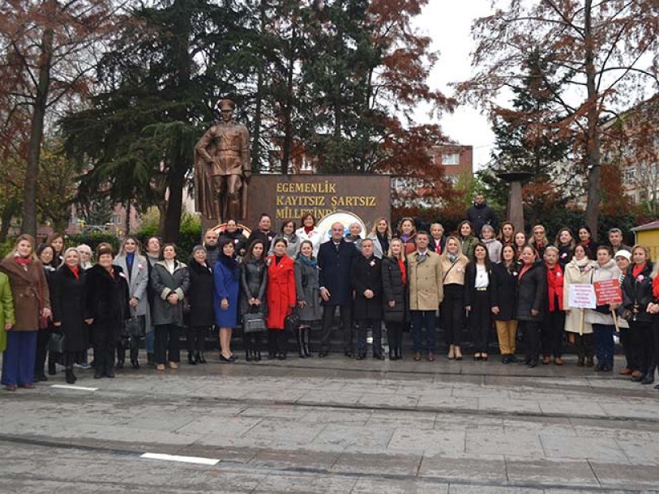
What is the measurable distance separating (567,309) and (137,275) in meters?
6.13

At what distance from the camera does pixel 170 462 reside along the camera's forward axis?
5.40 meters

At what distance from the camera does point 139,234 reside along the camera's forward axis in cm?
4031

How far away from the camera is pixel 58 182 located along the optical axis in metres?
44.7

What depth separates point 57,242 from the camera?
9.93 m

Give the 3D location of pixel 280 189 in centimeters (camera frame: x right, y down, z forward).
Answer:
(-108, -127, 1538)

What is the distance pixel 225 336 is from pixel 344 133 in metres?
17.0

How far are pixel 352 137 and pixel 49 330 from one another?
18.2 meters

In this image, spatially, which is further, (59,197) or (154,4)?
(59,197)

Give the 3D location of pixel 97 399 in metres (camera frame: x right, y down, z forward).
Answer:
(-2.59, 1.71, 7.80)

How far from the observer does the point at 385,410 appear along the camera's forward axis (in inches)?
282

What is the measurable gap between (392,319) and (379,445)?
4374mm

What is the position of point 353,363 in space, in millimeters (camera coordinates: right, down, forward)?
(350, 1728, 10205)

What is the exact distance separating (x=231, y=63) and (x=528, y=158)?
14.7 metres

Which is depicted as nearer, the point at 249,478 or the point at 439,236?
the point at 249,478

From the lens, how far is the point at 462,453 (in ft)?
18.4

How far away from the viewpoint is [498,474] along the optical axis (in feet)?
16.5

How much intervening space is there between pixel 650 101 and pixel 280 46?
13.9 metres

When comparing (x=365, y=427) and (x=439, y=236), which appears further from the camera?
(x=439, y=236)

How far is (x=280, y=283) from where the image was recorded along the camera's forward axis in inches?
409

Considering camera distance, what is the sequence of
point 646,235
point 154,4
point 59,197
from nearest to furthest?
point 646,235 → point 154,4 → point 59,197

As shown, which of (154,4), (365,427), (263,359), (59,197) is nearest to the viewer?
(365,427)

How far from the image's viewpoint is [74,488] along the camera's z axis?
15.7 feet
